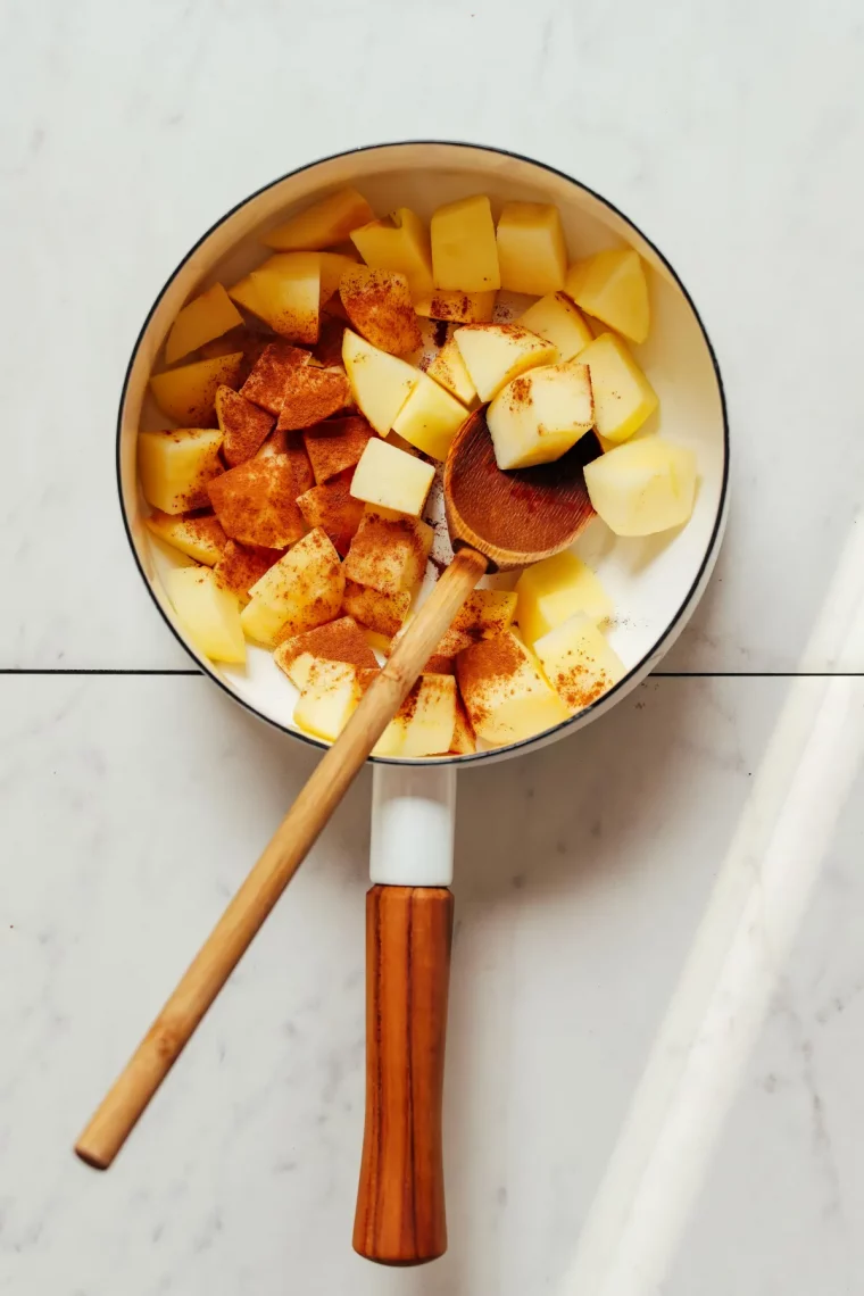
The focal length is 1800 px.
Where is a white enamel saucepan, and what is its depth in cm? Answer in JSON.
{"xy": [426, 780], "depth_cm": 51.8}
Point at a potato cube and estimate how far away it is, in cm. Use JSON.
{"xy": [297, 591], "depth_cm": 57.2}
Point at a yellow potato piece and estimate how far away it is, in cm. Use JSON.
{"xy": [323, 223], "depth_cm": 56.9}
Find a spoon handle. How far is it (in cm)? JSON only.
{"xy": [272, 870], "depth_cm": 47.7}
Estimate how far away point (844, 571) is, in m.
0.591
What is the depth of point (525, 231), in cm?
56.2
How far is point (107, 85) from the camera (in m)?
0.609
